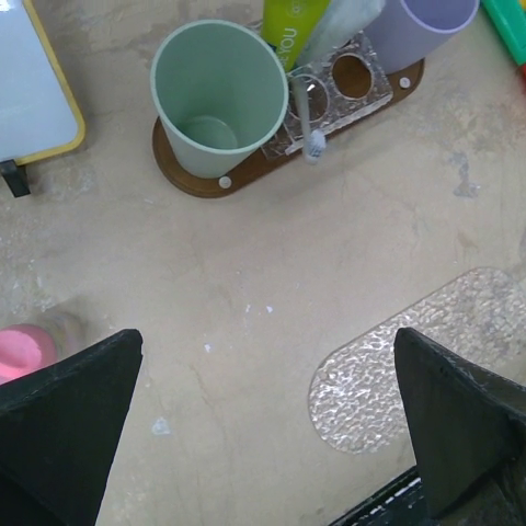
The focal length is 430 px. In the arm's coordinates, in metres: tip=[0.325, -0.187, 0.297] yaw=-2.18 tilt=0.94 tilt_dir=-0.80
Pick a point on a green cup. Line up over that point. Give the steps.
Green cup: pixel (217, 77)
Spot straight below the gripper: (207, 315)
Error right in the image ≈ -0.002 m
Error up in the image ≈ 0.185 m
Image right, in the arm's axes = (cos(yaw), sin(yaw)) = (cos(-2.18), sin(-2.18)) = (-0.572, -0.820)
Image up, in the arm's axes = (-sin(yaw), cos(yaw)) = (0.820, -0.572)
Move = error right * image right + error up * image up = -0.002 * (-0.572, -0.820) + 0.185 * (0.820, -0.572) = (0.153, -0.104) m
Target = tip + move = (0.325, -0.187) + (0.153, -0.104) = (0.478, -0.291) m
Length of the move = sqrt(0.153^2 + (-0.104)^2) = 0.185 m
Lined up to begin with (within 0.02 m)? 0.185 >= 0.02, so no
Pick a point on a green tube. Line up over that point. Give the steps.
Green tube: pixel (290, 21)
Spot straight below the gripper: (207, 315)
Error right in the image ≈ 0.042 m
Error up in the image ≈ 0.205 m
Image right, in the arm's axes = (cos(yaw), sin(yaw)) = (cos(-2.18), sin(-2.18)) = (-0.572, -0.820)
Image up, in the arm's axes = (-sin(yaw), cos(yaw)) = (0.820, -0.572)
Move = error right * image right + error up * image up = 0.042 * (-0.572, -0.820) + 0.205 * (0.820, -0.572) = (0.144, -0.152) m
Target = tip + move = (0.325, -0.187) + (0.144, -0.152) = (0.469, -0.339) m
Length of the move = sqrt(0.144^2 + (-0.152)^2) = 0.209 m
Lined up to begin with (within 0.02 m)? 0.209 >= 0.02, so no
